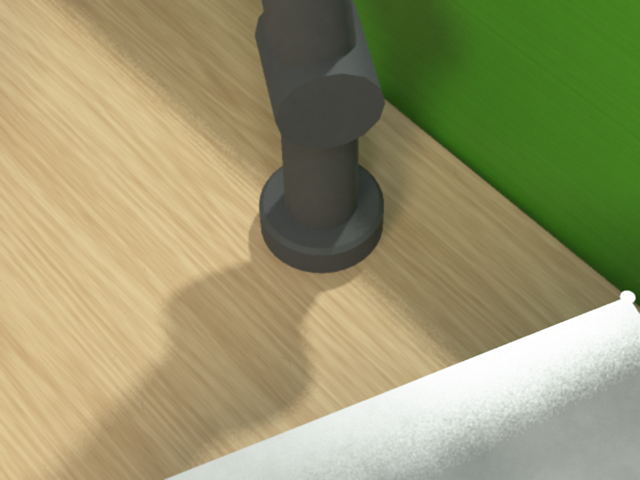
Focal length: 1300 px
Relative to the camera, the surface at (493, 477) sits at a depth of 30.4in.
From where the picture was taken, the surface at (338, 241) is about 42.3in away.
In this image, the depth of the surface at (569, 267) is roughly 43.3in.
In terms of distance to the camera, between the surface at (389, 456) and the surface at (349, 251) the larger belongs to the surface at (349, 251).
